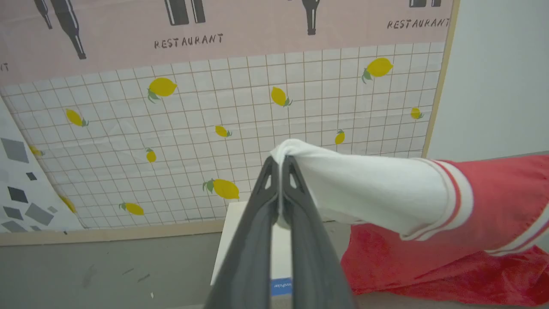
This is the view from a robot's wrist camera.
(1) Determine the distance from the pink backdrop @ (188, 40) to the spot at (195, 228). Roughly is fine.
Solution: 66 centimetres
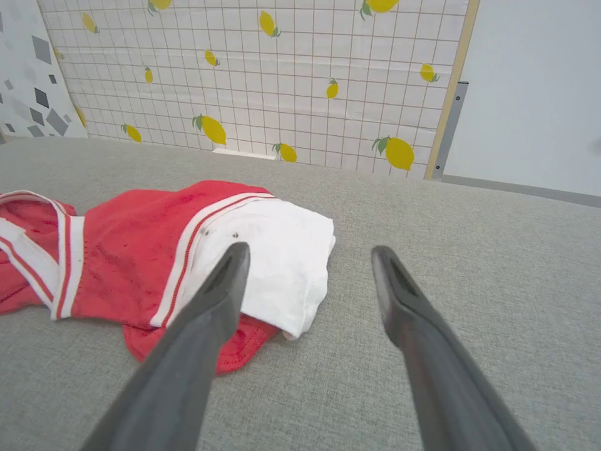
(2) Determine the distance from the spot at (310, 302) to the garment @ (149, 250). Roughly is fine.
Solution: 12 centimetres
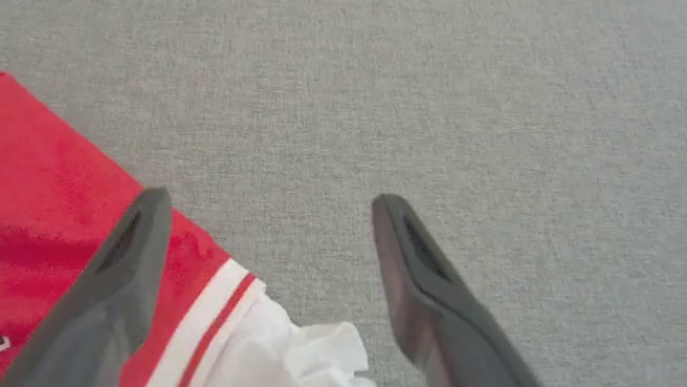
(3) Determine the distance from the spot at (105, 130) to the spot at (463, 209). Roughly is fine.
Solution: 17 centimetres
